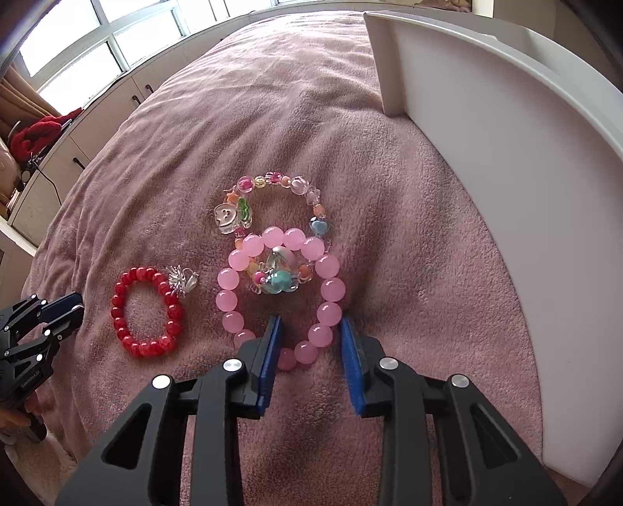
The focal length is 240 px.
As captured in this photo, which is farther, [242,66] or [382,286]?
[242,66]

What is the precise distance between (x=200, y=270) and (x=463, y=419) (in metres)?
0.145

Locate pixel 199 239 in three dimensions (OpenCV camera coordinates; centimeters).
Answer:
(-7.1, -1.2, 14.1)

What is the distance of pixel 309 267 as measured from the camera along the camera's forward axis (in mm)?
121

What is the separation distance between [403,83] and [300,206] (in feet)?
0.435

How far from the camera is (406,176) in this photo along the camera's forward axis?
0.139m

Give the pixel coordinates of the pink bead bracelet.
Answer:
(280,296)

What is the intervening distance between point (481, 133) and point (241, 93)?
0.242 meters

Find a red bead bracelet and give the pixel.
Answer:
(146, 311)

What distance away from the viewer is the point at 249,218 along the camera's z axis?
0.464 feet

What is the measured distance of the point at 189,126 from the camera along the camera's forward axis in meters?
0.206

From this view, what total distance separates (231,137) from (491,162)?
190mm

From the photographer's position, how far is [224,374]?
0.228 feet

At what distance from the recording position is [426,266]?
0.111m

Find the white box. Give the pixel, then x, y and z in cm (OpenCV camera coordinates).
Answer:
[487,156], at (8.5, -5.0, 8.4)

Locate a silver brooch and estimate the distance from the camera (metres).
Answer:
[181, 282], 0.132 metres

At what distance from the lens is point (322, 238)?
0.421 feet

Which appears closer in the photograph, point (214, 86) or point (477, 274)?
point (477, 274)

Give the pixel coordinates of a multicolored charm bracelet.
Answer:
[273,210]

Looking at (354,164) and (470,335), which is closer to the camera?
(470,335)

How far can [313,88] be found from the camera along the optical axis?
19.0cm

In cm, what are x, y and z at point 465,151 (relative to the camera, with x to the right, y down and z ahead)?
(8.7, -6.1, 10.4)
